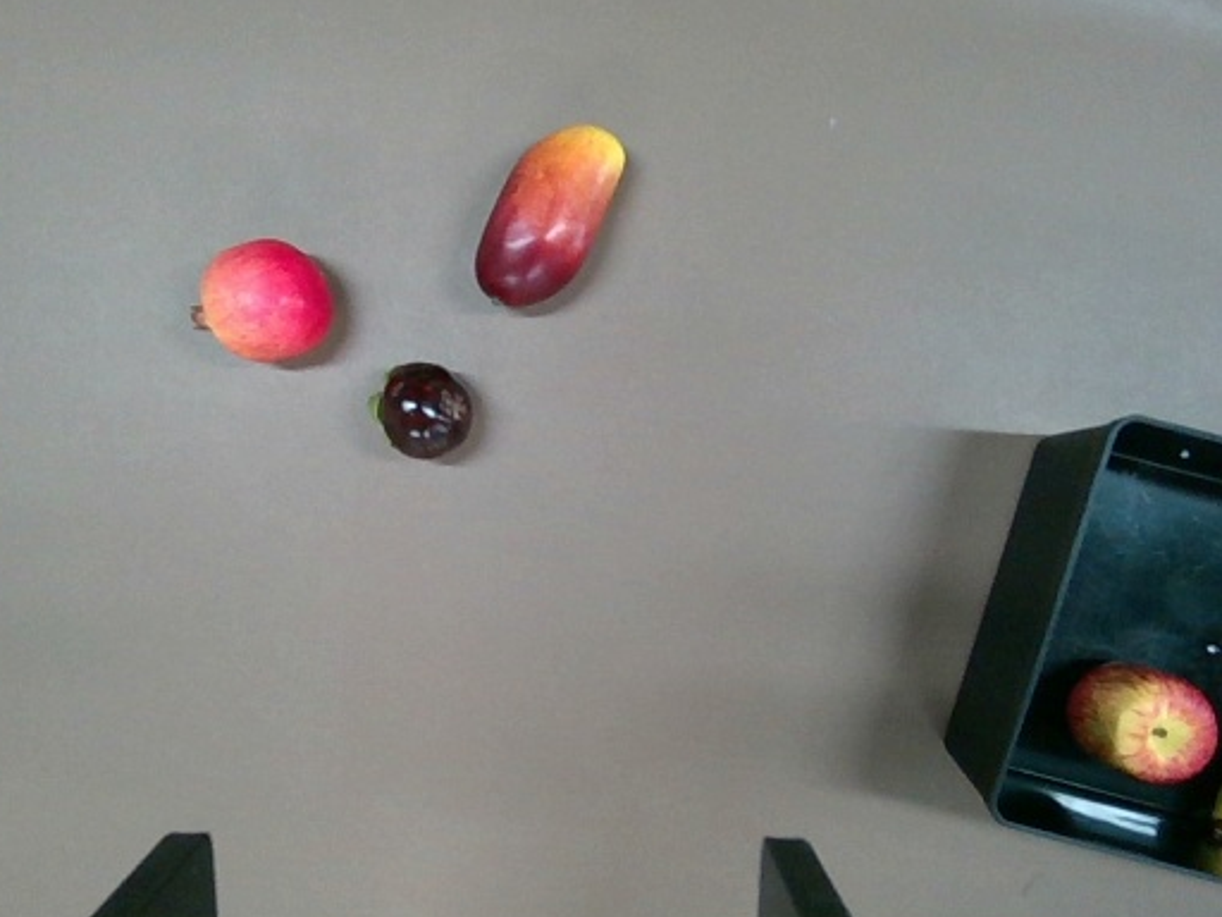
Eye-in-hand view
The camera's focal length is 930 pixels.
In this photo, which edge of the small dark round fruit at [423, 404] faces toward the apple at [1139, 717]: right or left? right
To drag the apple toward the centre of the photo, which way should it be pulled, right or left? left
